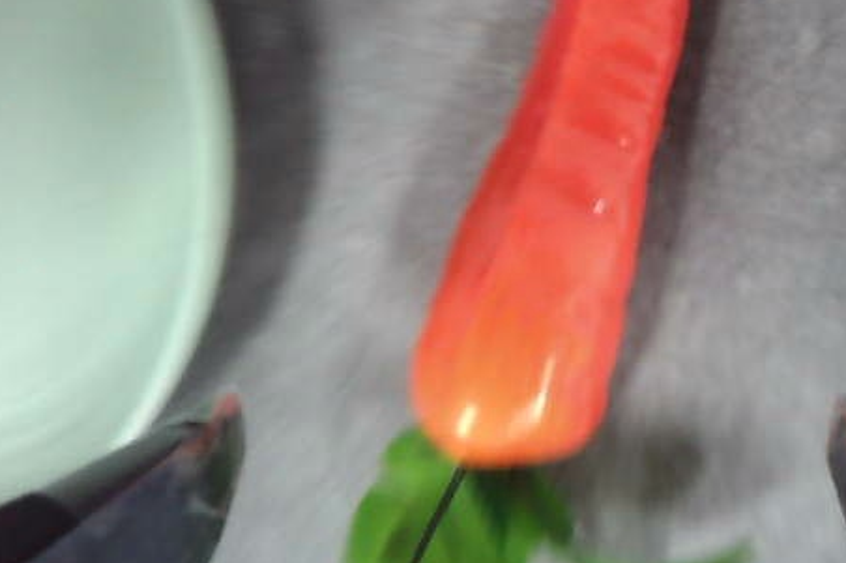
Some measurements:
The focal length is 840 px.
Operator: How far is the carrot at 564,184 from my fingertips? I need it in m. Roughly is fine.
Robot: 0.05m
